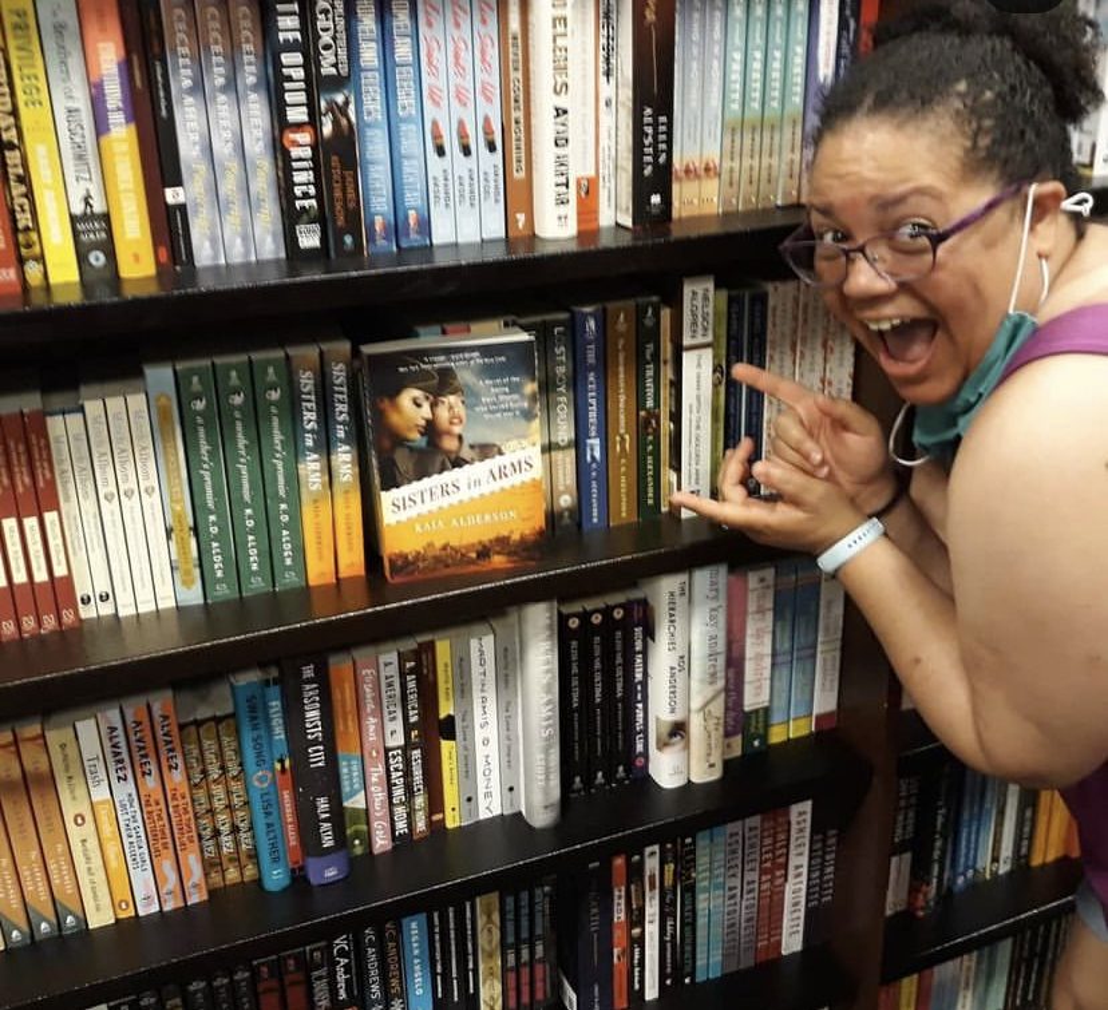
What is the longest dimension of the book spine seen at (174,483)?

0.19 m

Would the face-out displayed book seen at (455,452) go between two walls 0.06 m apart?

no

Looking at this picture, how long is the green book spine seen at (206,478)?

0.19 m

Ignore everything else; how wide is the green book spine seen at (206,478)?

0.03 m

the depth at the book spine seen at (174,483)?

1.50 m

